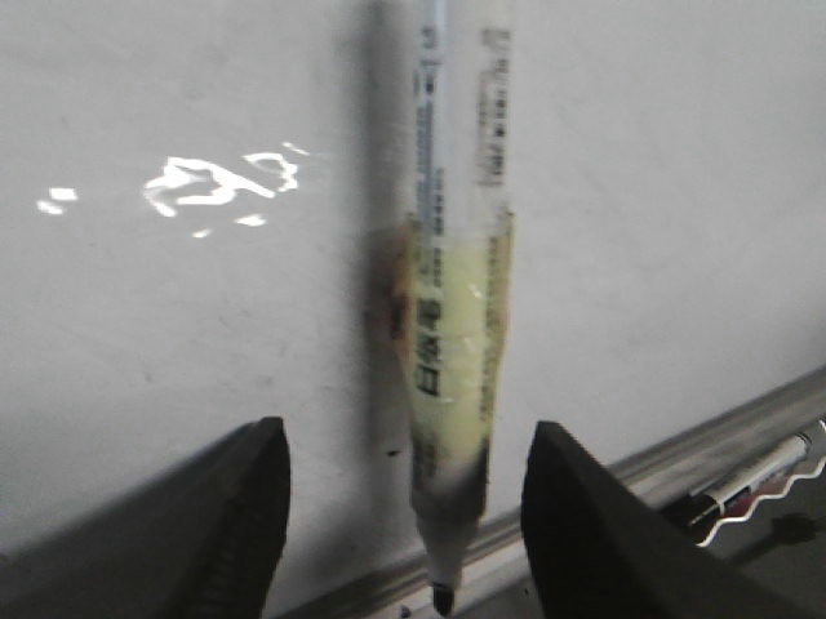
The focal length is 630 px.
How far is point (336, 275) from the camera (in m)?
0.124
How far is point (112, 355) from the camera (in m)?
0.105
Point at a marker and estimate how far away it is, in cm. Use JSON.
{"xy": [460, 225], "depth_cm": 10.3}
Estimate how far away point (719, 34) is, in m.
0.170
